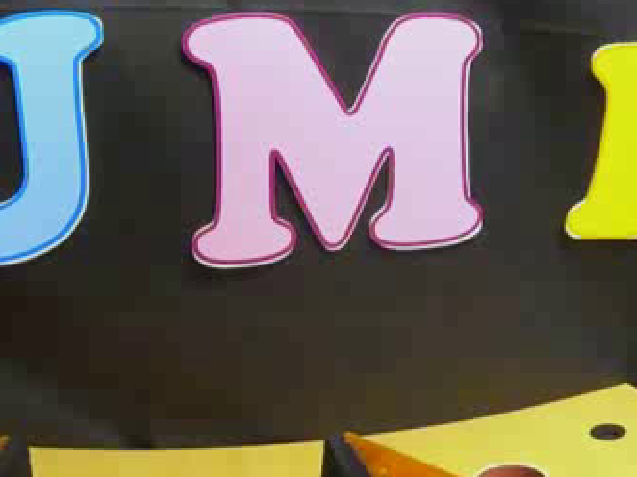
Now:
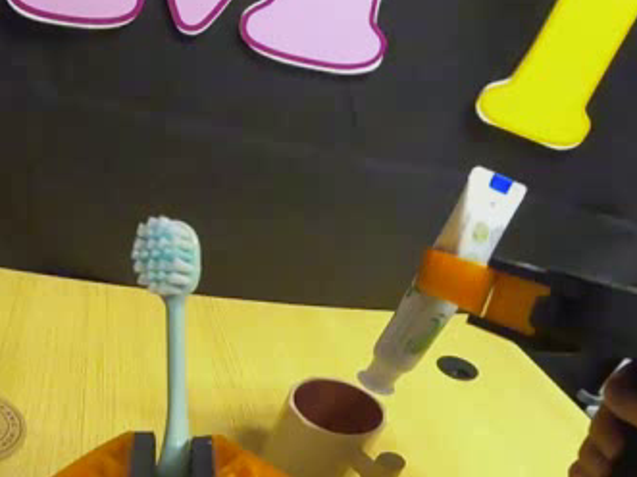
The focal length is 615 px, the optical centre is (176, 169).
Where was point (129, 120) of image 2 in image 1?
[304, 316]
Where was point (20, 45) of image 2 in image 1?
[208, 286]
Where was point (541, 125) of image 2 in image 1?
[622, 224]
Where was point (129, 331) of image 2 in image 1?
hidden
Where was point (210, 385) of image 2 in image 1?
out of view
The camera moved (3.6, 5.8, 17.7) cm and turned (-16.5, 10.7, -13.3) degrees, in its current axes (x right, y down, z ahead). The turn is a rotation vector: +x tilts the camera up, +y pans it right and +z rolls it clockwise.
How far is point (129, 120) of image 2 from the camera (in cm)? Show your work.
In image 1: (304, 316)
Lens distortion: too large to triangulate
Estimated depth ≈ 59.0 cm
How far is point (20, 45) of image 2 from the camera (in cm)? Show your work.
In image 1: (208, 286)
Lens distortion: too large to triangulate
Estimated depth ≈ 53.2 cm
